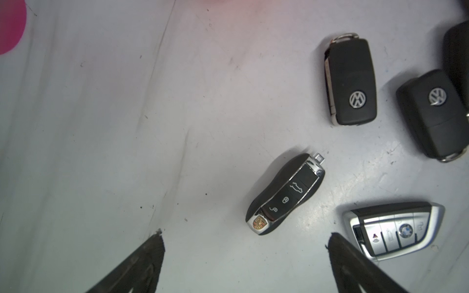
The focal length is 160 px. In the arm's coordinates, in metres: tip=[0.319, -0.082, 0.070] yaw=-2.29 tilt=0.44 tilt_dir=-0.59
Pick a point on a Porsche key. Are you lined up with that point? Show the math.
Porsche key: at (283, 195)
Where the gripper would land: (244, 202)
Gap right in the picture ≈ 0.033 m
Gap up in the picture ≈ 0.013 m
Picture right, in the arm's axes = (cos(yaw), sin(yaw)) = (cos(-2.29), sin(-2.29)) = (-0.659, -0.752)
Picture up, in the arm's axes = (-sin(yaw), cos(yaw)) = (0.752, -0.659)
Move = gap right × picture right + gap up × picture up = 0.033 × (-0.659, -0.752) + 0.013 × (0.752, -0.659) = (-0.012, -0.033) m
New position = tip + move = (0.319, -0.082) + (-0.012, -0.033) = (0.307, -0.115) m
Distance to move = √((-0.012)² + (-0.033)²) = 0.035 m
Lined up (within 0.02 m)? 0.035 ≥ 0.02, so no
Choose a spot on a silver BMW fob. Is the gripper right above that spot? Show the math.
Silver BMW fob: at (391, 228)
Where the gripper would land: (244, 202)
Gap right in the picture ≈ 0.120 m
Gap up in the picture ≈ -0.013 m
Picture right, in the arm's axes = (cos(yaw), sin(yaw)) = (cos(-2.29), sin(-2.29)) = (-0.659, -0.752)
Picture up, in the arm's axes = (-sin(yaw), cos(yaw)) = (0.752, -0.659)
Move = gap right × picture right + gap up × picture up = 0.120 × (-0.659, -0.752) + (-0.013) × (0.752, -0.659) = (-0.089, -0.082) m
New position = tip + move = (0.319, -0.082) + (-0.089, -0.082) = (0.230, -0.164) m
Distance to move = √((-0.089)² + (-0.082)²) = 0.121 m
Lined up (within 0.02 m)? 0.121 ≥ 0.02, so no
